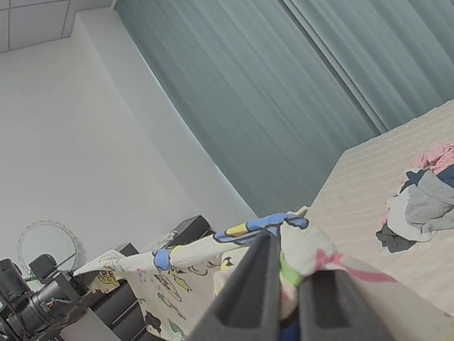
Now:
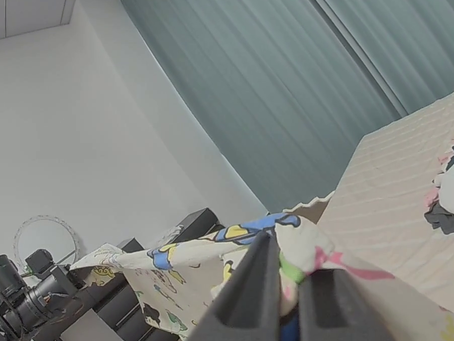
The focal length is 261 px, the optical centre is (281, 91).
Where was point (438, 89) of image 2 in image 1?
[417, 107]
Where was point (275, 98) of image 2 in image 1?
[264, 112]
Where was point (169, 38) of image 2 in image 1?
[164, 52]
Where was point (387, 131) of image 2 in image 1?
[363, 148]
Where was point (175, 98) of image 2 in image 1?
[170, 110]
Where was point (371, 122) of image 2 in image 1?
[353, 137]
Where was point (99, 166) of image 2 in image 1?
[98, 174]
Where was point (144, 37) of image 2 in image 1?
[141, 51]
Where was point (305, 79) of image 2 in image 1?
[291, 95]
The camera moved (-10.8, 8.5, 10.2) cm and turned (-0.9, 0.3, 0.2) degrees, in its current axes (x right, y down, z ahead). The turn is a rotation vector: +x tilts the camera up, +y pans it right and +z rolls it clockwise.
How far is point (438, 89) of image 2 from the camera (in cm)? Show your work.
Same point in image 1: (417, 107)
Lens distortion: too large to triangulate
Depth ≈ 146.3 cm
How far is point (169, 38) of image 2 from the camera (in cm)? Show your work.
Same point in image 1: (164, 52)
Lens distortion: too large to triangulate
Depth ≈ 231.0 cm
